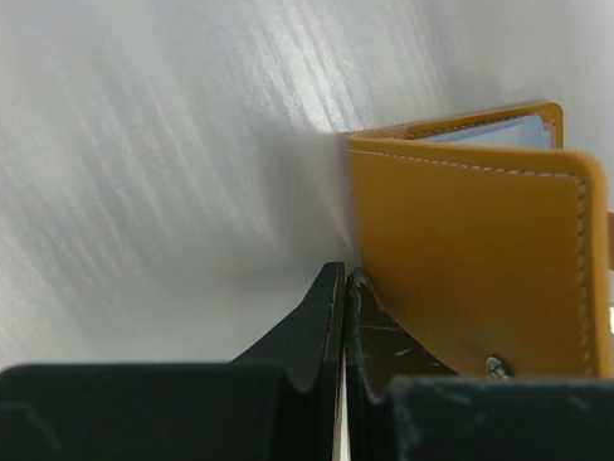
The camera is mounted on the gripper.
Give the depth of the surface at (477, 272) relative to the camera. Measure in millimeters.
The surface at (477, 272) sits 99 mm from the camera.
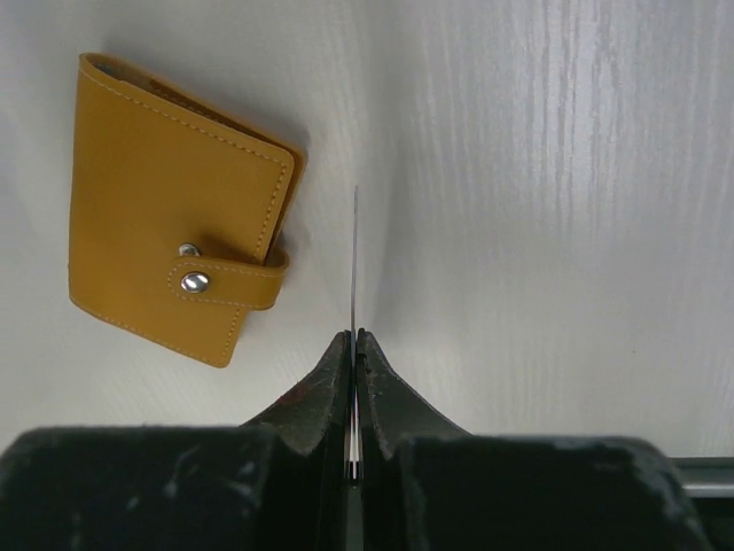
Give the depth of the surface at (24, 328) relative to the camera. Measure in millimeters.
The surface at (24, 328) sits 228 mm from the camera.
